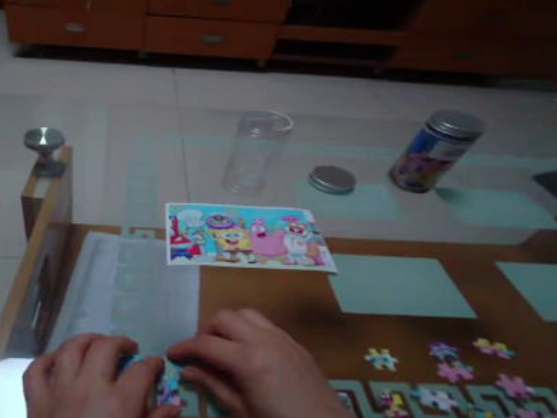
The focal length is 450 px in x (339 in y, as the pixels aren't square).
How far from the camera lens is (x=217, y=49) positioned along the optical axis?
1.537m

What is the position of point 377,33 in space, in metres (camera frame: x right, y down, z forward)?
(0.343, -0.828, 1.647)

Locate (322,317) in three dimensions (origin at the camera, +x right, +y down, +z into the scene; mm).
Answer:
(61, 233, 815)

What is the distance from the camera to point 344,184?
0.573m

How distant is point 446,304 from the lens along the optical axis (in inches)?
18.37

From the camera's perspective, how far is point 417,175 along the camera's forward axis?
1.880 feet

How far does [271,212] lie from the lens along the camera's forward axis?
0.492 meters

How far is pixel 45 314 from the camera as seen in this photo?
0.627 metres

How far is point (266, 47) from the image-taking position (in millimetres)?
1577

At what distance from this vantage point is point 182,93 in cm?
148.7

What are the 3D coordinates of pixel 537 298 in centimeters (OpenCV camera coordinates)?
(22.4, 10.3, 50.4)

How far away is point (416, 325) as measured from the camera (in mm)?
854
